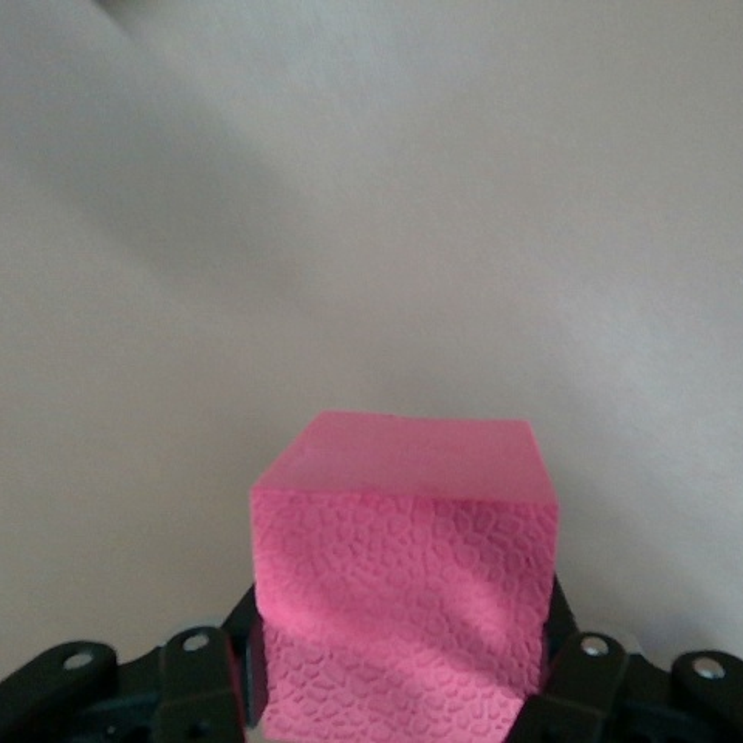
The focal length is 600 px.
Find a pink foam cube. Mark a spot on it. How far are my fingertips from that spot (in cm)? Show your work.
Where the fingertips would meet: pixel (411, 604), depth ~ 16.4 cm
Pink foam cube: pixel (404, 533), depth ~ 11.3 cm
Ahead = object depth - fingertip depth = 11.3 - 16.4 = -5.1 cm
Right of the fingertips ~ 0.2 cm
Down from the fingertips ~ -3.3 cm
Total distance = sqrt(ahead**2 + right**2 + down**2) = sqrt((-5.1)**2 + 0.2**2 + (-3.3)**2) = 6.1 cm
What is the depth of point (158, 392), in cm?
36.5
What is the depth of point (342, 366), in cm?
36.9
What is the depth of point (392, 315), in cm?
36.1
